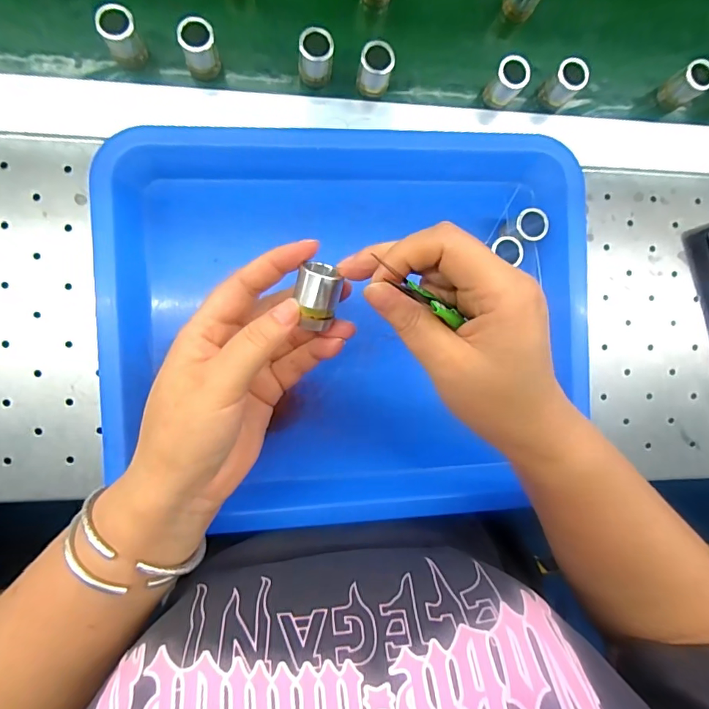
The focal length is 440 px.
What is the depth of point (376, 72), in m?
0.30
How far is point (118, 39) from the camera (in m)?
0.28
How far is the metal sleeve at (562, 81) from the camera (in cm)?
33.3
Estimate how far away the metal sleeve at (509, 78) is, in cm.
32.3
